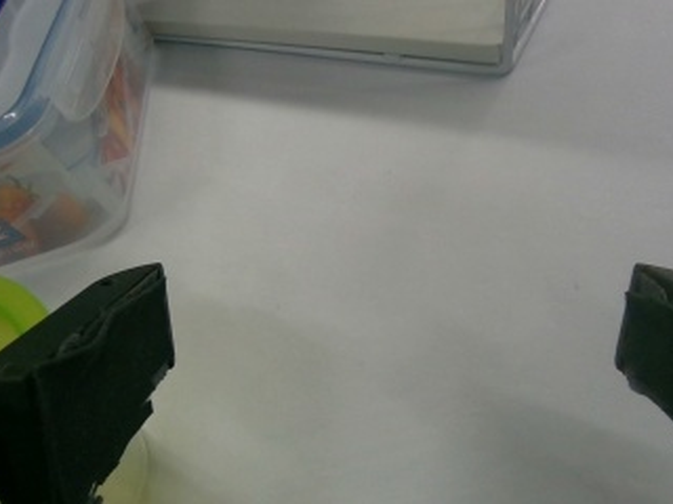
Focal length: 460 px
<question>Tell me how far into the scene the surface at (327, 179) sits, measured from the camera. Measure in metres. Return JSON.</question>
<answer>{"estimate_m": 0.201}</answer>
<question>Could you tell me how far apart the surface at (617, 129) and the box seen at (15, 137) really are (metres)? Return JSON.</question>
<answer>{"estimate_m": 0.226}</answer>
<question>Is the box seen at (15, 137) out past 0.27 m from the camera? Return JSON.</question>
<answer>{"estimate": false}</answer>
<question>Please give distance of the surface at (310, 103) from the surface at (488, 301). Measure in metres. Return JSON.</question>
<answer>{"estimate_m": 0.140}</answer>
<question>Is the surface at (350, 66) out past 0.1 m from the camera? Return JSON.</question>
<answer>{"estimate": true}</answer>
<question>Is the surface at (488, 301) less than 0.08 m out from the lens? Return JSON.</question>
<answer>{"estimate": false}</answer>
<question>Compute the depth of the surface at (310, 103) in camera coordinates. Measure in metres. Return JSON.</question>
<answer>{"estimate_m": 0.234}</answer>
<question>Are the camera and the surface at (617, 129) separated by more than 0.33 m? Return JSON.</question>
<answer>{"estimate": false}</answer>
